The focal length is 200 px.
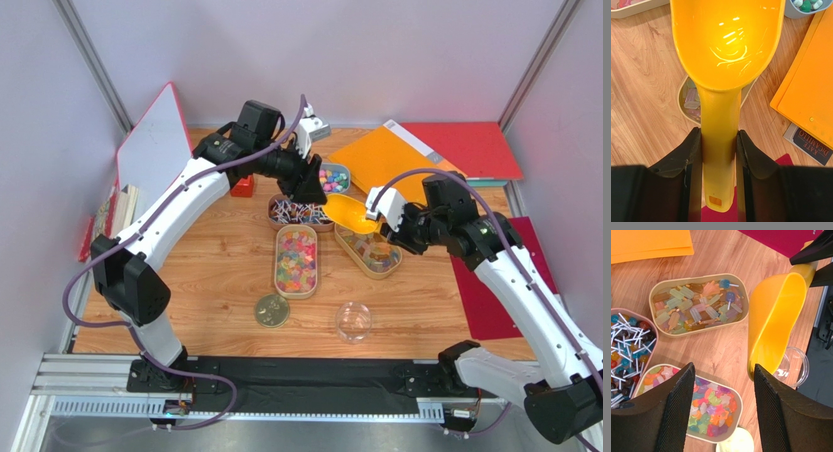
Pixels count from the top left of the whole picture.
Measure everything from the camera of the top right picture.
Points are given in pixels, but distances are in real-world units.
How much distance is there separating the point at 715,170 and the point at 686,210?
6.8cm

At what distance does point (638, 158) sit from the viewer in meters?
0.34

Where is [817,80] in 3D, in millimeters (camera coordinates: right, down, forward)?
(179, -57, 372)

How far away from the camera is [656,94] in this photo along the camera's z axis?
328mm

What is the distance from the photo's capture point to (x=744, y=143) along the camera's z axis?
0.11m

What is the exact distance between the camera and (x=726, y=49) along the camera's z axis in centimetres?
10.8

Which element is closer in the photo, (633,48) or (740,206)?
(740,206)

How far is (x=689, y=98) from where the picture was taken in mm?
321

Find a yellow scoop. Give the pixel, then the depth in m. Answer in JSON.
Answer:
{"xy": [728, 42], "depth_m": 0.108}

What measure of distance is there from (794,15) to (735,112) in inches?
12.35

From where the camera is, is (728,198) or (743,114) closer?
(728,198)

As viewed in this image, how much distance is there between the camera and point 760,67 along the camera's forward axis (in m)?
0.10

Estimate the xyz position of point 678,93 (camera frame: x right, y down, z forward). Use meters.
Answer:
(-0.064, -0.026, 0.296)

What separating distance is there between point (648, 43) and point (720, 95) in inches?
10.00

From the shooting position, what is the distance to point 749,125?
38.8cm

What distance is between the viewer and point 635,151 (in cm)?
33.2

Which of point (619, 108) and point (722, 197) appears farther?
point (619, 108)

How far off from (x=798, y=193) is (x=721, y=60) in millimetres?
87
